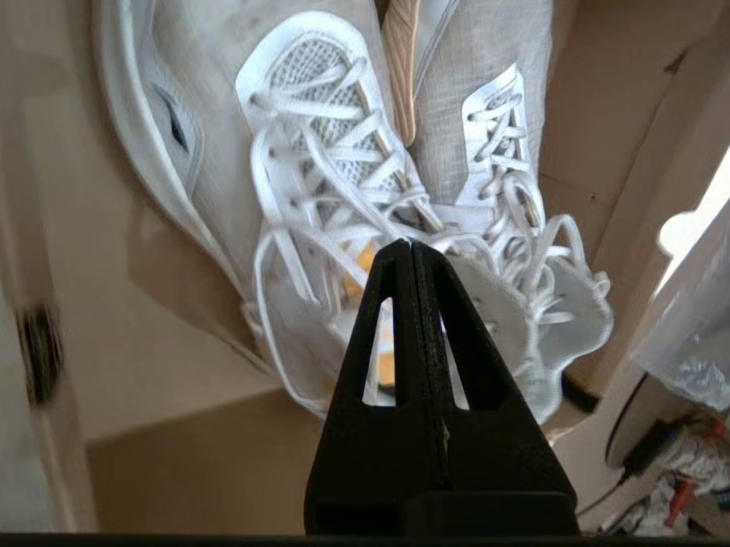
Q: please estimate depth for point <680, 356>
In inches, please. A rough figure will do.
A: 31
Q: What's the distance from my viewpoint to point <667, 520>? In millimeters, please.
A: 1483
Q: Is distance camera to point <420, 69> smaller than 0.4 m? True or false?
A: True.
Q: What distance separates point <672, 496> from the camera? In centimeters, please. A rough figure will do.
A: 146
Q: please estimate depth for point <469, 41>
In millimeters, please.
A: 204
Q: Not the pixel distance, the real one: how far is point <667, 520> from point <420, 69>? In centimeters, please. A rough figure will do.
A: 177
